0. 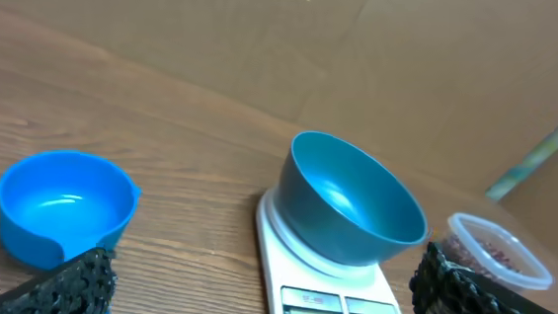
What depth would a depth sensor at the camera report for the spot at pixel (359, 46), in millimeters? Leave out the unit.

629

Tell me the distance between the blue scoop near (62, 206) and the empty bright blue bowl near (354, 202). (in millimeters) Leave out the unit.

324

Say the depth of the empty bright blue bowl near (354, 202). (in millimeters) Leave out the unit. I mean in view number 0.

425

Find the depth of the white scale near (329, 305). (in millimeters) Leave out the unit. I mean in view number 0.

302

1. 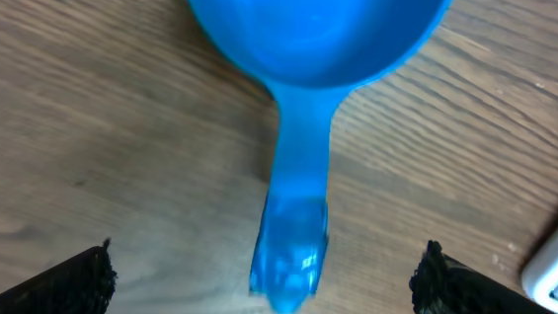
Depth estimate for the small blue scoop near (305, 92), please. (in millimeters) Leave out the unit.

104

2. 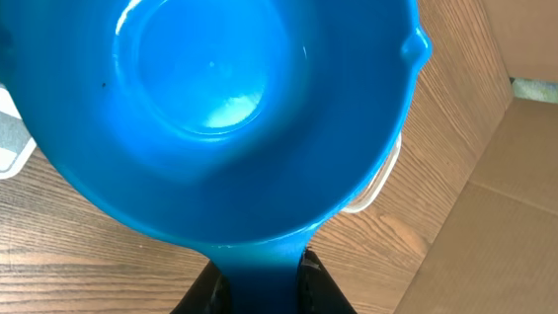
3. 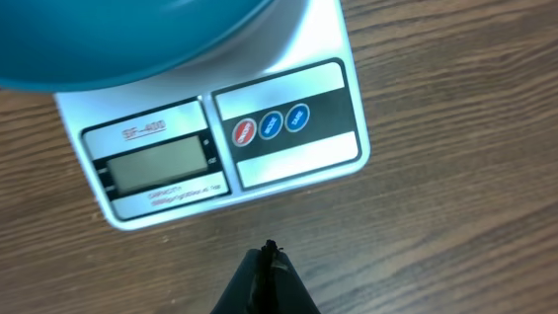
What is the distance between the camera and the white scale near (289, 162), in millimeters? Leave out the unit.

173

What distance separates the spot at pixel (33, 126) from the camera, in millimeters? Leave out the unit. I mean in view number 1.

147

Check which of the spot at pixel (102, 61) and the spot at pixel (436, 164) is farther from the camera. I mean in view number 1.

spot at pixel (436, 164)

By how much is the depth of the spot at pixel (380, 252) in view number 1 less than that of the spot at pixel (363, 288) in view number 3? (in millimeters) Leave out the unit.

27

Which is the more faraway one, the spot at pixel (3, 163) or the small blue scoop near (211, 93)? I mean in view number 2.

spot at pixel (3, 163)

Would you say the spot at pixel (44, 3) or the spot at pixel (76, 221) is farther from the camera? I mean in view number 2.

spot at pixel (76, 221)

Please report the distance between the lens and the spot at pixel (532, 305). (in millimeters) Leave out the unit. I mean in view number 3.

205

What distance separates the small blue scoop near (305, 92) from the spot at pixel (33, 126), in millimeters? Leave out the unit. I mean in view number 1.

132

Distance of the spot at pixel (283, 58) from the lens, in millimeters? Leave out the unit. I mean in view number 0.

611

